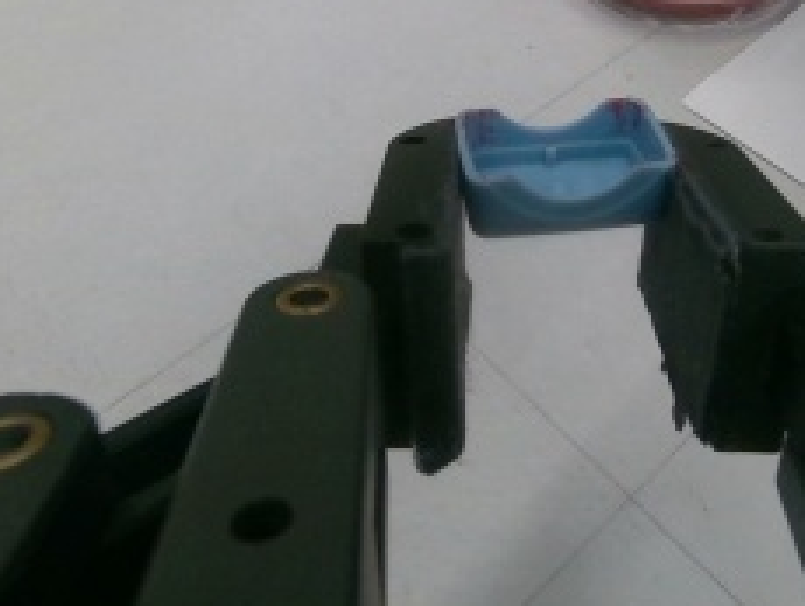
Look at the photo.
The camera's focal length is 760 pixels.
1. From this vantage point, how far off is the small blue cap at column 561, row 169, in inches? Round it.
around 3 in
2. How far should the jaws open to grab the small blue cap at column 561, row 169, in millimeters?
around 12 mm
